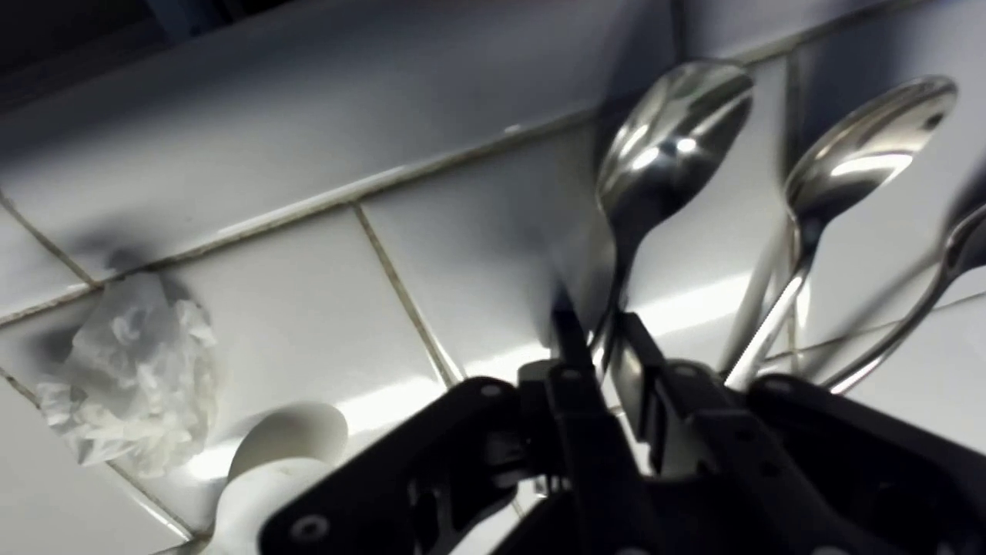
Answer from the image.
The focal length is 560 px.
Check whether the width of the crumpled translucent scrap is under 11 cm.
yes
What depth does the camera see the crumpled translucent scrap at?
13.3 cm
